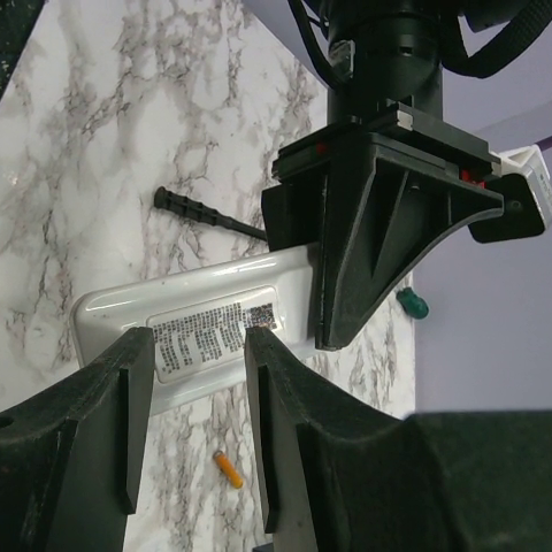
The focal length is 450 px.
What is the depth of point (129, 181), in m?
0.43
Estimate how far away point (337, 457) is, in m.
0.04
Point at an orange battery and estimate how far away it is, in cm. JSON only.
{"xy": [219, 457], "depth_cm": 43.7}
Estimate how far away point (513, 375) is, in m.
0.65
